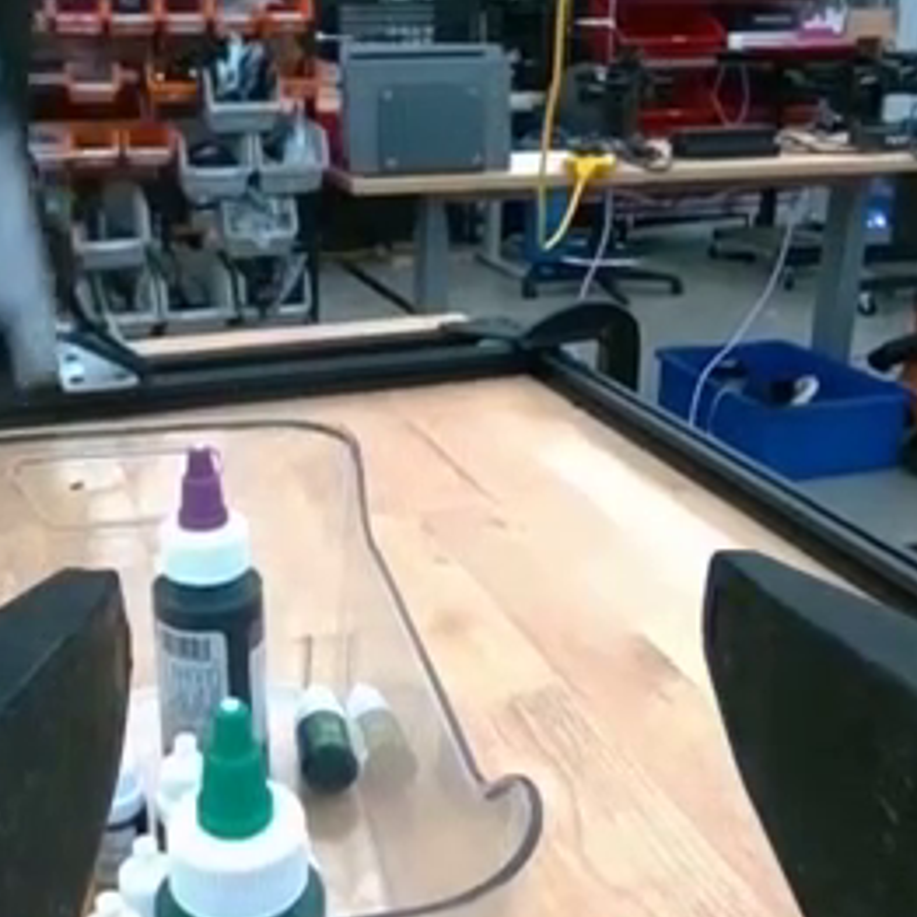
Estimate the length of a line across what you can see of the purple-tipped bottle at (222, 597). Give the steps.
Physical size ≈ 2.6 cm
Opposite edges: (157, 601), (262, 595)
Size in the image = √((262 − 157)² + (601 − 595)²) = 105 px
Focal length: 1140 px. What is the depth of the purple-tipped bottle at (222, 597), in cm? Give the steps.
Distance = focal length × physical size ÷ size in the image = 1140 × 2.6 ÷ 105 = 28.2 cm
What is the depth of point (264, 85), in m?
2.334
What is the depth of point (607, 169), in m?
2.432
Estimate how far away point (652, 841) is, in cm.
35.9
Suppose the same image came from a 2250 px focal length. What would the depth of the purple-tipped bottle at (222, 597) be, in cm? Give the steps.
Distance = focal length × physical size ÷ size in the image = 2250 × 2.6 ÷ 105 = 55.7 cm
